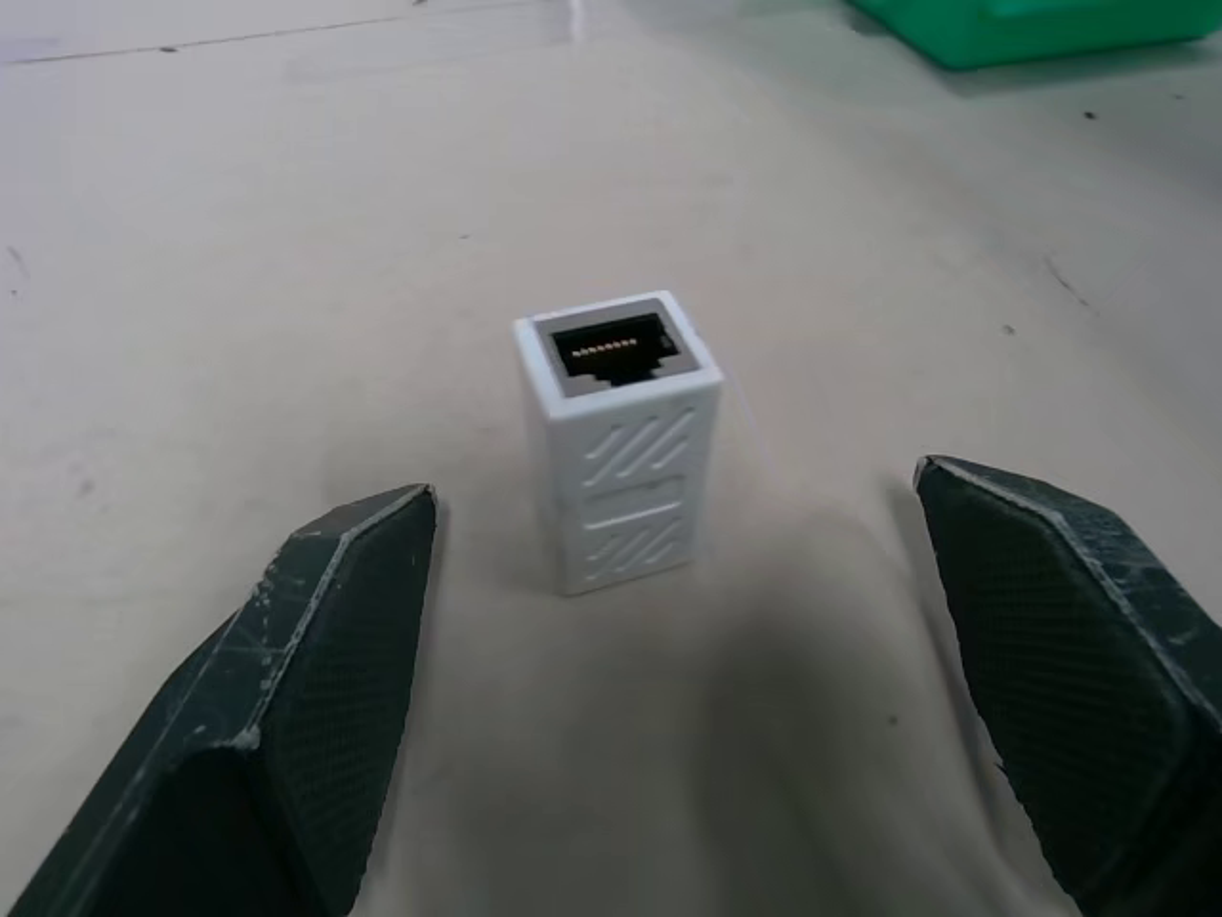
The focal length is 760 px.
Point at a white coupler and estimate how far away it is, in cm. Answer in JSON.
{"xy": [615, 442], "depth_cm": 8.7}
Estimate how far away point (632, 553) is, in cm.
9.8
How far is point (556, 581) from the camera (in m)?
0.101
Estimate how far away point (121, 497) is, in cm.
11.1
